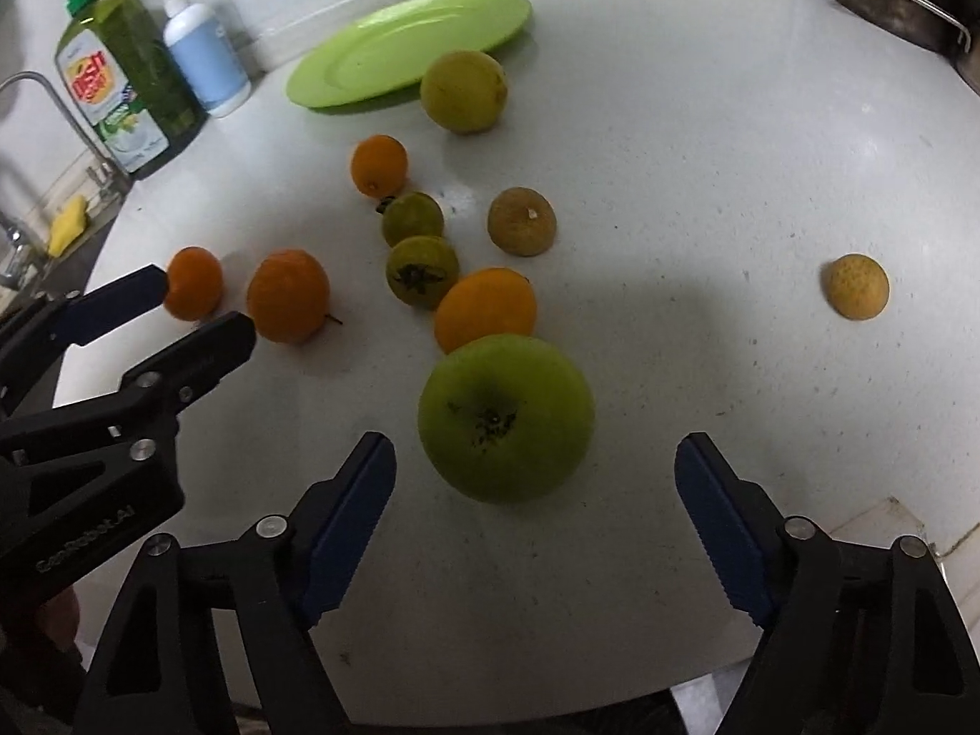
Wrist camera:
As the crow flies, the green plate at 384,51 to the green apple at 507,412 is 14.5 inches.
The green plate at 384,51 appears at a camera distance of 13.0 inches.
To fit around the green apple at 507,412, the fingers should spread 1.8 inches.
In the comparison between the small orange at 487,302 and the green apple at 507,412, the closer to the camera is the green apple.
